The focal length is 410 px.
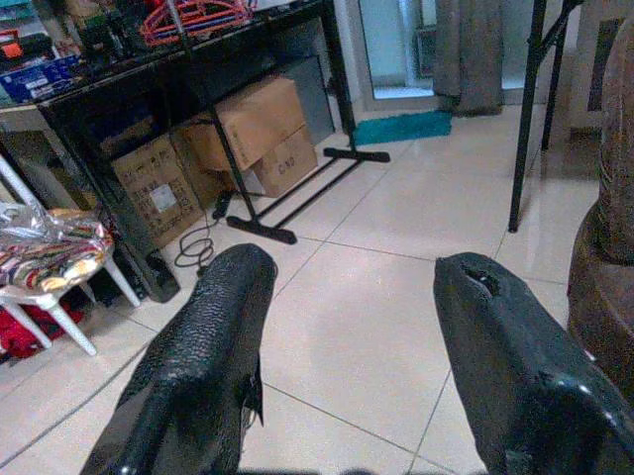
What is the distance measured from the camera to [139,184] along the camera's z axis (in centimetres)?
148.9

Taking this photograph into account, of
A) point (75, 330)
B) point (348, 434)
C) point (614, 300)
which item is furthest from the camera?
point (75, 330)

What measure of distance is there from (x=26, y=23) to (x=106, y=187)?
73.3 centimetres

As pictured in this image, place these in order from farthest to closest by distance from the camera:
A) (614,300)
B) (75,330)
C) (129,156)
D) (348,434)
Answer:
(129,156) > (75,330) > (348,434) > (614,300)

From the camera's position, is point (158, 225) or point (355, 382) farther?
point (158, 225)

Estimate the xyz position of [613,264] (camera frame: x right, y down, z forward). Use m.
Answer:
(0.430, 0.039, 0.593)

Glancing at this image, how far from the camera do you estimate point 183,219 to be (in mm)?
1666

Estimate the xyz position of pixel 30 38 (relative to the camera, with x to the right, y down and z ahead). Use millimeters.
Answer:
(-931, -641, 1281)

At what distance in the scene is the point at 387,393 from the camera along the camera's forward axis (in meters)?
0.911

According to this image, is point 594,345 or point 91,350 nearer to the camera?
point 594,345

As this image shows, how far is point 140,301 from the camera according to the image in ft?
4.428

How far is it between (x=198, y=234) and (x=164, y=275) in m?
0.334

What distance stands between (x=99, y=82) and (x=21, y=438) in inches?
37.07

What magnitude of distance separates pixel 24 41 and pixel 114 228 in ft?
2.236

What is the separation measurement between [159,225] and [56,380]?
0.641m

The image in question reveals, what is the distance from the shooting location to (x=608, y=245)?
1.889 ft

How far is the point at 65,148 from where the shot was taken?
3.433 ft

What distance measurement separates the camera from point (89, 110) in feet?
3.470

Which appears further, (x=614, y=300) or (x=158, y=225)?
(x=158, y=225)

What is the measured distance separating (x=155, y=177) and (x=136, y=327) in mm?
581

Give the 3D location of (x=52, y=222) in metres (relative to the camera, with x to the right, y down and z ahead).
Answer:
(-0.707, -0.043, 1.055)

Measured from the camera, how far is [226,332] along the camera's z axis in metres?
0.066

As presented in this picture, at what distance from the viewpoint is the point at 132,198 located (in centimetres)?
147.4
